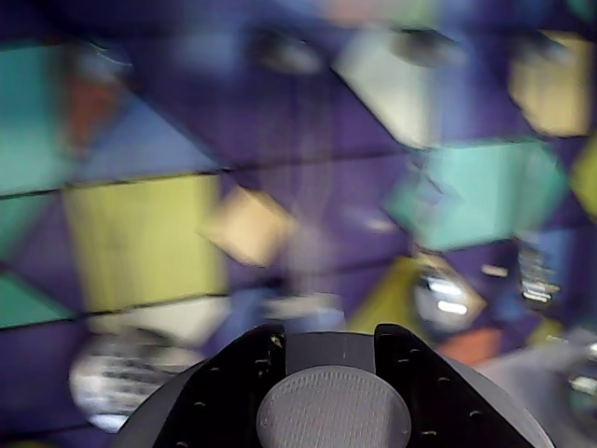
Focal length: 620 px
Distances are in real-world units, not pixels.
Compute the norm of the vector from pixel (388, 257) to pixel (404, 77). Tell me briefly.
Answer:
~94 mm
How far are pixel (451, 267) and pixel (411, 114) from each other? Tell me briefly.
Answer:
approx 96 mm
How far is pixel (520, 384) from me, looking through this camera? Tell me briefly.
Answer:
It's roughly 361 mm from the lens.
